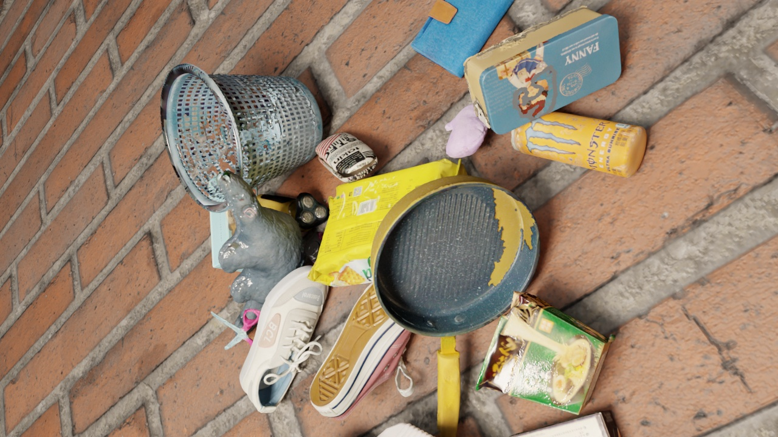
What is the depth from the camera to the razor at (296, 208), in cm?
94.9
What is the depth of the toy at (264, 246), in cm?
86.8
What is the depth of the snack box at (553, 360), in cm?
60.7
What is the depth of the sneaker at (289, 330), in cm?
85.4
